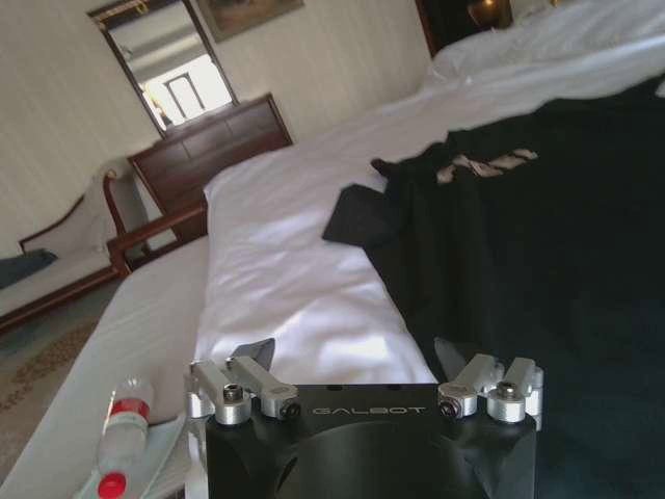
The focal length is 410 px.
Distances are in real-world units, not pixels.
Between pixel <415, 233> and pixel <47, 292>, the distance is 317.3 cm.
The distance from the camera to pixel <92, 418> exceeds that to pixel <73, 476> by 12.7 cm.
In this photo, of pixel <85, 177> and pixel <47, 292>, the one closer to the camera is pixel <47, 292>.
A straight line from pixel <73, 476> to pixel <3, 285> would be 319.2 cm long.
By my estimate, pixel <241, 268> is 64.4 cm from the camera.
